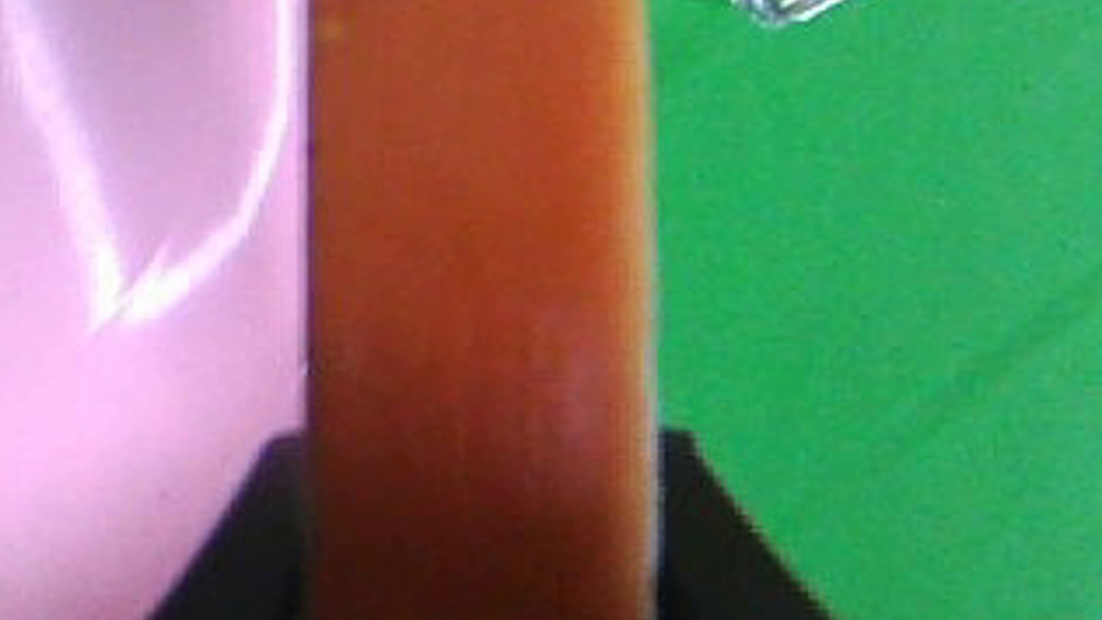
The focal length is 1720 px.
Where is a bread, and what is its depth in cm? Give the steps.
Location: (481, 408)
Edges: (313, 392), (648, 392)
Size in the image = 648 - 313 = 335 px
Physical size ~ 1.7 cm
Depth = focal length * physical size / size in the image = 1720 * 1.7 / 335 = 8.7 cm
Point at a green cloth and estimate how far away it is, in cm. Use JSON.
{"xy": [1047, 232], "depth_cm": 47.2}
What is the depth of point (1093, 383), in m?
0.490
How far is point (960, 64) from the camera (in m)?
0.446
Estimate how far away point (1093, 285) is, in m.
0.487
